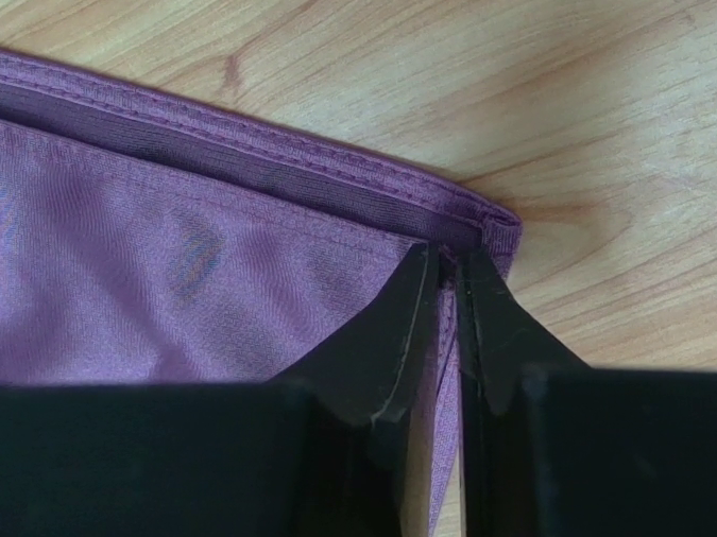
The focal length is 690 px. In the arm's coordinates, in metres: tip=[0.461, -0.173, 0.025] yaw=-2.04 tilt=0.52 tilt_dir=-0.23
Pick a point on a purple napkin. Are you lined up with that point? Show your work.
Purple napkin: at (55, 228)
Where the gripper would land: (446, 248)
Offset right in the picture ~ -0.097 m
Offset up in the picture ~ -0.001 m
Picture right, in the arm's axes = (cos(yaw), sin(yaw)) = (cos(-2.04), sin(-2.04)) = (-0.452, -0.892)
Picture up, in the arm's axes = (-sin(yaw), cos(yaw)) = (0.892, -0.452)
Move = offset right * picture right + offset up * picture up = -0.097 * (-0.452, -0.892) + (-0.001) * (0.892, -0.452) = (0.043, 0.087) m
New position = tip + move = (0.461, -0.173) + (0.043, 0.087) = (0.504, -0.086) m
Length of the move = sqrt(0.043**2 + 0.087**2) = 0.097 m
Lined up (within 0.02 m)? 0.097 >= 0.02, so no
